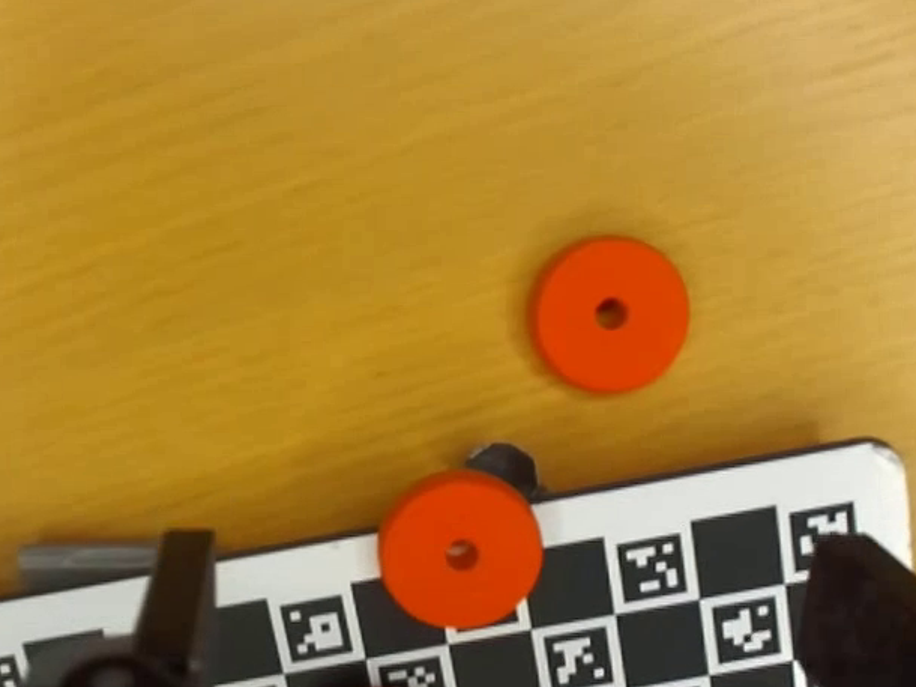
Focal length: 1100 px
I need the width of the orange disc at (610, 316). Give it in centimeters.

Maybe 3.7 centimeters.

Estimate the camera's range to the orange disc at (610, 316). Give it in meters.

It's about 0.266 meters away.

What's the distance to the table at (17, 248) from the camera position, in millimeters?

Around 269 millimeters.

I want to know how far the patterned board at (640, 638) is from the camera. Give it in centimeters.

Close to 26.3 centimeters.

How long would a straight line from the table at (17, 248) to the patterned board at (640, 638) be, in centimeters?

My estimate is 17.7 centimeters.

